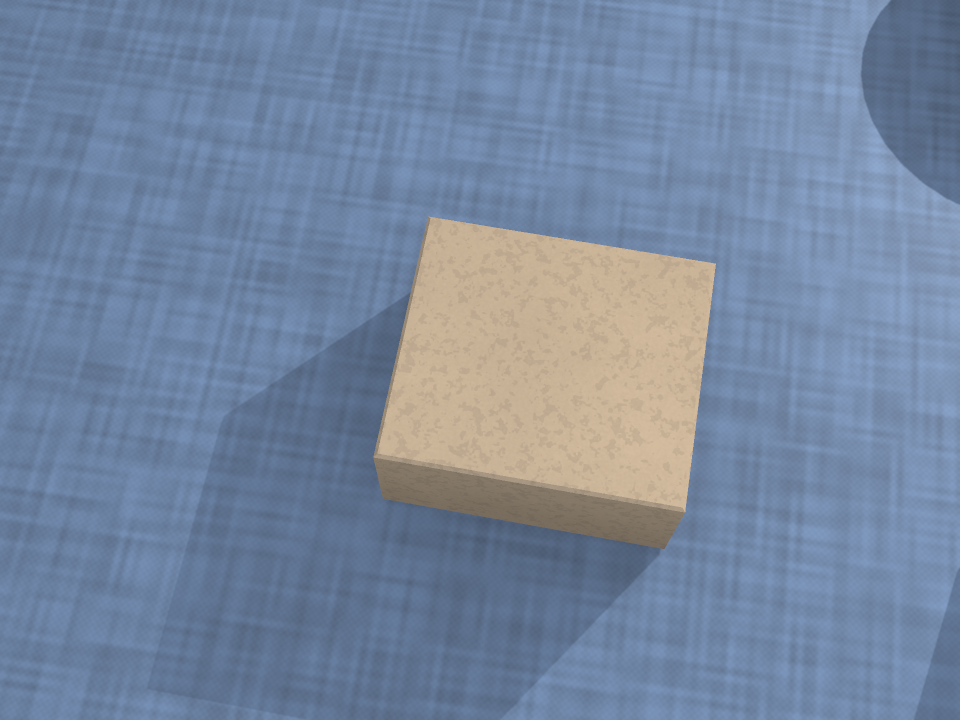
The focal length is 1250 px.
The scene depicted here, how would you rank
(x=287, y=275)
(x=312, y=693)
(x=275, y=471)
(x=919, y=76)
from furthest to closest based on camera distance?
(x=919, y=76) → (x=287, y=275) → (x=275, y=471) → (x=312, y=693)

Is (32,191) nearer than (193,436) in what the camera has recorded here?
No

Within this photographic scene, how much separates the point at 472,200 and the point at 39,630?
0.154 meters

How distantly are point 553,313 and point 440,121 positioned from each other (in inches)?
3.41

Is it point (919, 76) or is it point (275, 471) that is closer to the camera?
point (275, 471)

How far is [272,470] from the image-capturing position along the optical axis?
31.0 cm

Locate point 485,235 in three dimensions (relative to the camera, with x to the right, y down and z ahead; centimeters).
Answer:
(0.1, -3.0, 29.8)

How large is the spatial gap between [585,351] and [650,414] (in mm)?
21

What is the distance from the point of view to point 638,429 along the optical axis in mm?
279

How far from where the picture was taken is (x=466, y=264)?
0.967 ft

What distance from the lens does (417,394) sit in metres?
0.282

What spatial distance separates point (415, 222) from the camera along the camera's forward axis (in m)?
0.337

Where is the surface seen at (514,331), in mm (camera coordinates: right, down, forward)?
(8, -7, 288)

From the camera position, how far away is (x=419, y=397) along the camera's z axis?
282 mm

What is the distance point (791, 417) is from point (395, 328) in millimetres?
104

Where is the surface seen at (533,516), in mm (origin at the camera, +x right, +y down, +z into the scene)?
(13, 37, 297)

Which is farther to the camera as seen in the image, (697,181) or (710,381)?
(697,181)

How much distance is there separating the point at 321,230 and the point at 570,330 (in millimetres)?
84

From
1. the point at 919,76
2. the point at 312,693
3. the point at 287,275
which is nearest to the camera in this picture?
the point at 312,693

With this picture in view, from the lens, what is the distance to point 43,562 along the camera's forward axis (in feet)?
0.987

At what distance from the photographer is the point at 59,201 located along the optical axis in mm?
339

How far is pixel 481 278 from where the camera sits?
29.3 centimetres
